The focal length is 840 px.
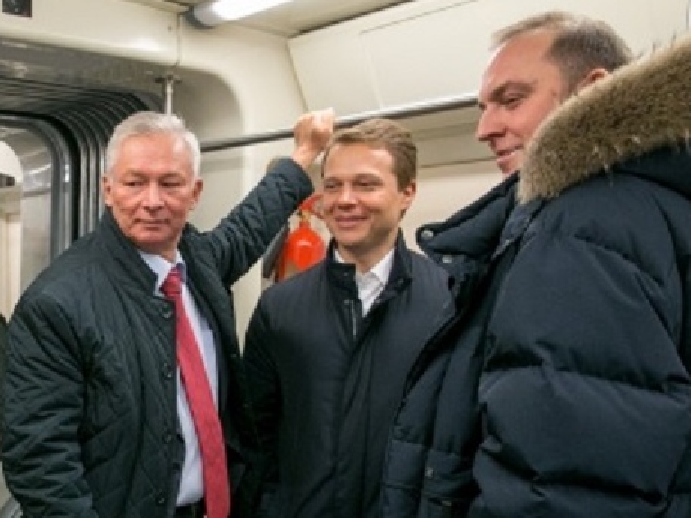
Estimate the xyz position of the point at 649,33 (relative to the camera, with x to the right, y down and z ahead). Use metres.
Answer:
(0.95, -0.70, 2.68)

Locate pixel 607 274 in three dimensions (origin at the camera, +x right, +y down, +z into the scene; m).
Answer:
(0.32, 0.02, 1.06)

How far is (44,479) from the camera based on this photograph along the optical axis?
5.59 ft

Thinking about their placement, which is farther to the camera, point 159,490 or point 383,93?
point 383,93

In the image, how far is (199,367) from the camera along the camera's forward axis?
201 cm

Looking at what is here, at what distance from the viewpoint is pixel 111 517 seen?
183 cm

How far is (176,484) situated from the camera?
1902 mm

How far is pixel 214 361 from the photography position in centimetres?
211

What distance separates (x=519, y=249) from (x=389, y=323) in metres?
0.98

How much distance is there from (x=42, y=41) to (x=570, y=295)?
2.37 metres

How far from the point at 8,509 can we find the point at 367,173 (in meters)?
2.06

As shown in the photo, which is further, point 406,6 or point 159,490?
point 406,6

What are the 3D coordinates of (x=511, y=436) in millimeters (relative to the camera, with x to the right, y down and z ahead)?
(207, 222, 1066)

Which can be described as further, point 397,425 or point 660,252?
point 397,425

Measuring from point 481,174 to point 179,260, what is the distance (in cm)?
175

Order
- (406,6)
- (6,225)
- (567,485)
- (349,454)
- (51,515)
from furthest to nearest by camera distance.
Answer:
(6,225), (406,6), (349,454), (51,515), (567,485)

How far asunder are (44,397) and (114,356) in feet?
0.55

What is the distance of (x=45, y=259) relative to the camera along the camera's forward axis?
4079 millimetres

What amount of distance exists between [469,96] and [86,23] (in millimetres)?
1436

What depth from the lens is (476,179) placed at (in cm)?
354

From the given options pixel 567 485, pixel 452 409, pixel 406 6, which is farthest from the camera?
pixel 406 6

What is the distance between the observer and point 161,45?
3.13 meters

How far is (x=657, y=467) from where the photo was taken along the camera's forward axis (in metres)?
1.05
